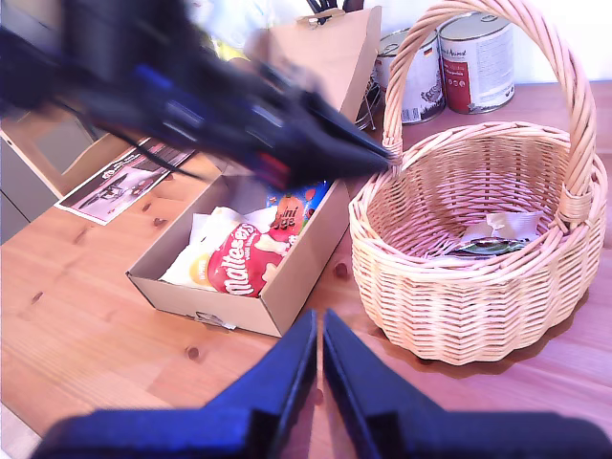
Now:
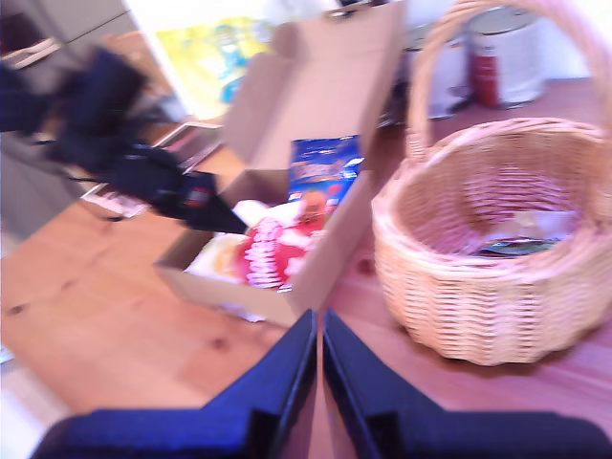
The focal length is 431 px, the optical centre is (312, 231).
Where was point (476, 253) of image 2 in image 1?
[450, 255]
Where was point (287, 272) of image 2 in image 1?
[265, 277]
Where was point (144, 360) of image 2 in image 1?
[119, 372]
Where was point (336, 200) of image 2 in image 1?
[313, 205]
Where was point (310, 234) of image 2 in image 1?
[287, 239]
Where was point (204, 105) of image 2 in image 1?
hidden
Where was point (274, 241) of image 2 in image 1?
[252, 247]
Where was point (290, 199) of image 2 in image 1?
[267, 204]
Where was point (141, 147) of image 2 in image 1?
moved
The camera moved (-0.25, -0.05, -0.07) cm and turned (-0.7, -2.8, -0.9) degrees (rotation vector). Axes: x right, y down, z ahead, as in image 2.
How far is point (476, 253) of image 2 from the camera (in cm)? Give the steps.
In image 1: (450, 255)
Lens distortion: small
Corrected for the turn = (450, 255) rotated by (0.7, 2.8, 0.9) degrees = (473, 252)
Disparity in x = 473 - 476 = -3 px, too small to triangulate
Depth ≈ 44.7 cm
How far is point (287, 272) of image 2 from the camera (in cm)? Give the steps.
In image 1: (265, 277)
Lens distortion: small
Corrected for the turn = (265, 277) rotated by (0.7, 2.8, 0.9) degrees = (286, 271)
Disparity in x = 286 - 287 = -1 px, too small to triangulate
Depth ≈ 46.3 cm
